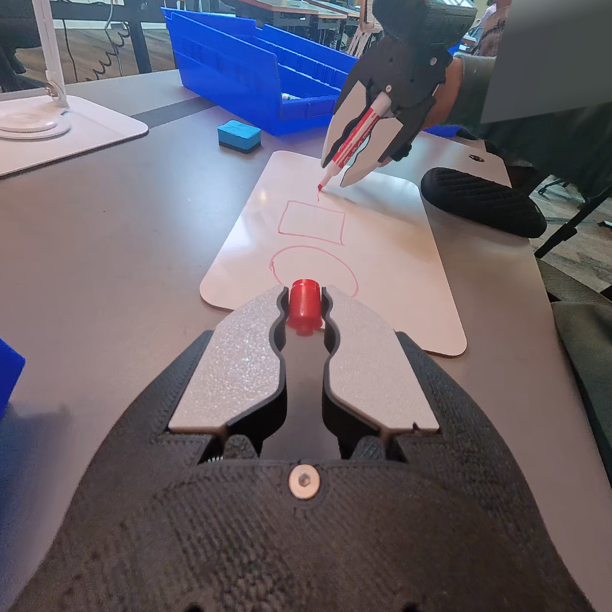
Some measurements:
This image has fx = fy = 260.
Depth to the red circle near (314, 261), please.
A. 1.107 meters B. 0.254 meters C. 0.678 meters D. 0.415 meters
B.

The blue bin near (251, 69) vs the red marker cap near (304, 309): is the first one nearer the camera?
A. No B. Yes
A.

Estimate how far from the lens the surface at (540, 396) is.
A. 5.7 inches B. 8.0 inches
B.

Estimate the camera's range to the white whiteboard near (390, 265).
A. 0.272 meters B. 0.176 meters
A.

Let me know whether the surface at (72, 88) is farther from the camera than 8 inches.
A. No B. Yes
B.

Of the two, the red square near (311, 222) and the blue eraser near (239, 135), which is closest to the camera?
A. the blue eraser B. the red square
B.

